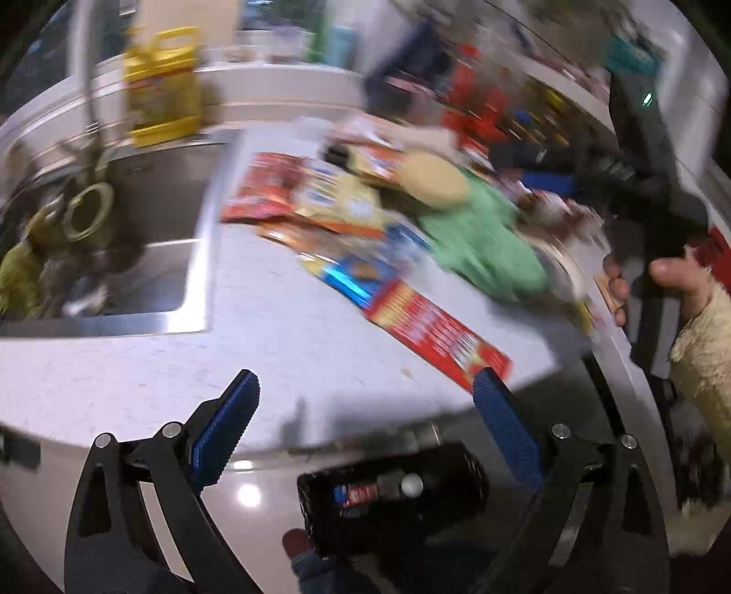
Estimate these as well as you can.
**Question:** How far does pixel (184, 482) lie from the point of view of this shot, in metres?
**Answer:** 0.045

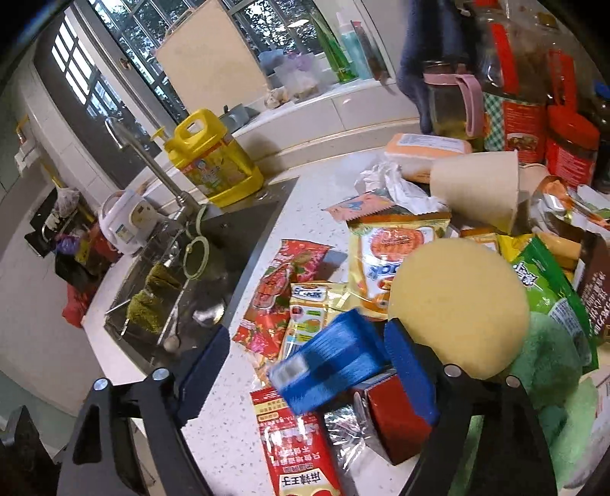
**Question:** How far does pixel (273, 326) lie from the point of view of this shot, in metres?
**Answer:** 0.212

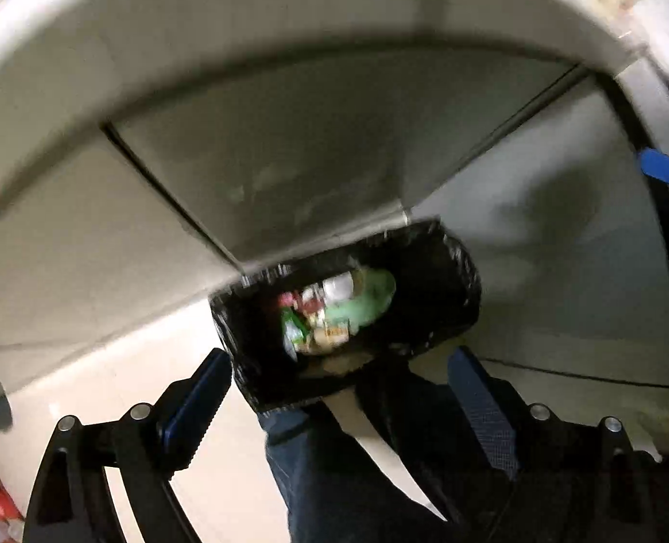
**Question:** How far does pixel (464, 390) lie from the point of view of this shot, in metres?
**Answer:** 0.097

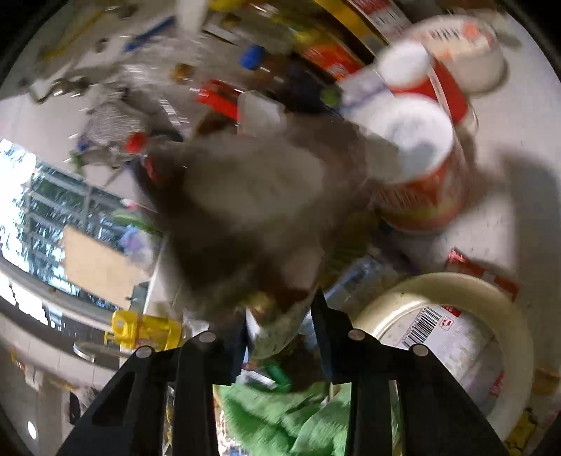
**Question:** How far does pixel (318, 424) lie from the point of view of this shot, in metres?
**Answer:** 0.115

